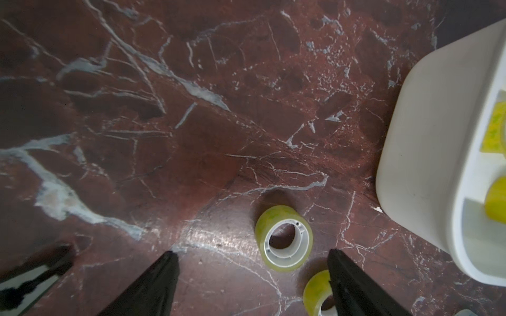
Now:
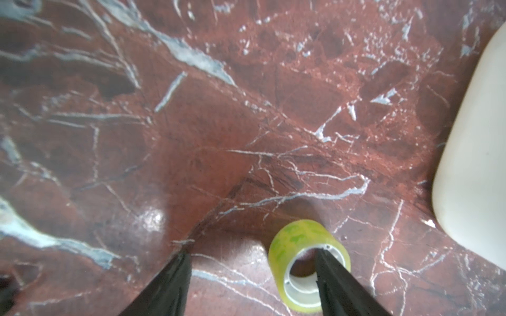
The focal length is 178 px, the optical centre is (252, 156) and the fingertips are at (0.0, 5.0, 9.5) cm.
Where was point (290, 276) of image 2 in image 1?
[270, 245]
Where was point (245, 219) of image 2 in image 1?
[237, 204]
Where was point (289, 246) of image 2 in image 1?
[268, 222]
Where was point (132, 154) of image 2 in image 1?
[158, 157]
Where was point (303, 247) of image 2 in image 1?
[277, 221]
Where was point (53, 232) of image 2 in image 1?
[102, 212]
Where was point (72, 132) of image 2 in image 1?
[120, 143]
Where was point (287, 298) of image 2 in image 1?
[269, 261]
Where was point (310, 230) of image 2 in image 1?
[283, 210]
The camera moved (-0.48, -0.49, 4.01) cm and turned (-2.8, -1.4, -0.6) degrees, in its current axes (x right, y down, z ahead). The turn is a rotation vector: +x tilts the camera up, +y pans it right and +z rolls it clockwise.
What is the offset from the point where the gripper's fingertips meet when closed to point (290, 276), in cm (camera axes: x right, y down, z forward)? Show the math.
In image 1: (270, 245)
Lens distortion: small
With the camera's turn undone = (270, 245) rotated by (2.8, 1.4, 0.6) degrees = (273, 235)
Shift in y = 235 - 276 = -41 px
Pixels from centre = 235 - 156 = 79 px
Depth = (focal length × move down - pixels from centre × move ahead) / shift = (178 × (-0.49) - 79 × 4.01) / (-41) = (-87.22 - 316.79) / (-41) = -404.01 / (-41) = 9.9 cm
Right of the camera ≈ 2.1 cm
Down from the camera ≈ 6.2 cm
From the fingertips = (right, down, depth) - fingertips = (2.1, 6.2, 9.9) - (0.0, 5.0, 9.5) = (2.1, 1.2, 0.4) cm
Would the fingertips close on that exact spot? maybe
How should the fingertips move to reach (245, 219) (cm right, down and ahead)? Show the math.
In image 1: (237, 204)
Lens distortion: small
With the camera's turn undone = (237, 204) rotated by (2.8, 1.4, 0.6) degrees = (241, 195)
Shift in y = 195 - 219 = -24 px
Pixels from centre = 195 - 156 = 39 px
Depth = (focal length × move down - pixels from centre × move ahead) / shift = (178 × (-0.49) - 39 × 4.01) / (-24) = (-87.22 - 156.39) / (-24) = -243.61 / (-24) = 10.2 cm
Right of the camera ≈ -0.4 cm
Down from the camera ≈ 3.3 cm
From the fingertips = (right, down, depth) - fingertips = (-0.4, 3.3, 10.2) - (0.0, 5.0, 9.5) = (-0.4, -1.7, 0.7) cm
Would the fingertips close on that exact spot? maybe
